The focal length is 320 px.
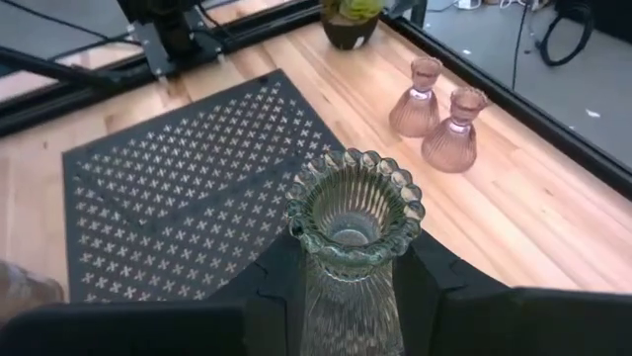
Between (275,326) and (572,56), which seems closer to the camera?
(275,326)

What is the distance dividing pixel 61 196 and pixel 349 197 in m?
0.484

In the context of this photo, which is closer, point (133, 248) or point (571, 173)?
point (133, 248)

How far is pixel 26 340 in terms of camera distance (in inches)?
1.44

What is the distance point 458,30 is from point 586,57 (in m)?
0.728

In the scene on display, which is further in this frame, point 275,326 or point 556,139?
point 556,139

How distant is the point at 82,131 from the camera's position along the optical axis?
50.5cm

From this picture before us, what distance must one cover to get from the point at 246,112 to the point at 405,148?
0.233m

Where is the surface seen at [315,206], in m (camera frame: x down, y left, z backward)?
(0.008, -0.001, -0.100)

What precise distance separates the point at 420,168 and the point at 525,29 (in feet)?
7.384

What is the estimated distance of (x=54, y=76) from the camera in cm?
48.4

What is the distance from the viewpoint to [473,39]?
2.013 m

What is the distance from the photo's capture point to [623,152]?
1.424 m

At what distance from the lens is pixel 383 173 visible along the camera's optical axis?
97 mm

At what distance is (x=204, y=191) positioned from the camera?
0.248 metres

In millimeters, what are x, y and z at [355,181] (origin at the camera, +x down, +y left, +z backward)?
(1, -13, -101)

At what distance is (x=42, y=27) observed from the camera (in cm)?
212.2

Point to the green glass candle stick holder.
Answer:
(353, 237)
